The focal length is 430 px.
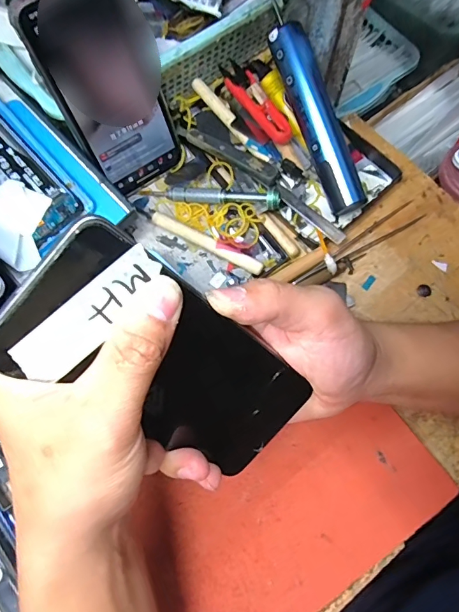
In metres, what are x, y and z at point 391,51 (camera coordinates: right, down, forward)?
(0.209, -0.329, 0.563)

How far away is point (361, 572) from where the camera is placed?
28.3 centimetres

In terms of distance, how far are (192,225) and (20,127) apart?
0.160 m

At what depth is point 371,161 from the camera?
38.3 cm

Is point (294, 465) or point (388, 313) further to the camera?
point (388, 313)

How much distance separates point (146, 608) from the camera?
8.43 inches

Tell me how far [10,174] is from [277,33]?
0.236 meters

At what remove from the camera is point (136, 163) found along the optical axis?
0.358m

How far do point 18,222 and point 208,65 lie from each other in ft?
0.720

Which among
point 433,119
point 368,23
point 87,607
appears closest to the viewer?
point 87,607

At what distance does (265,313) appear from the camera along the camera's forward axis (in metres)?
0.199

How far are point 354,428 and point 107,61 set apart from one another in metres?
0.317

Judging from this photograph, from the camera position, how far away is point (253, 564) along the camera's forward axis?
28.2 centimetres

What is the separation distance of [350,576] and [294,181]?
0.296m

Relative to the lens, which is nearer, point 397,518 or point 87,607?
point 87,607

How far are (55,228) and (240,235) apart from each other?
0.146 meters

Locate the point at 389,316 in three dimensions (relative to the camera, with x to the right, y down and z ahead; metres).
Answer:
(0.127, 0.009, 0.345)

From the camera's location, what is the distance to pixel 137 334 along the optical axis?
0.553ft

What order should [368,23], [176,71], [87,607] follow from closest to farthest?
[87,607] < [176,71] < [368,23]

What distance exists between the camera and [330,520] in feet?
0.957

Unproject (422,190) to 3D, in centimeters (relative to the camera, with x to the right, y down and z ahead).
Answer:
(16.9, -10.1, 38.1)

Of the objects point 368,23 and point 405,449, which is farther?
point 368,23

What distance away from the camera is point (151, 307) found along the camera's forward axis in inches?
6.81
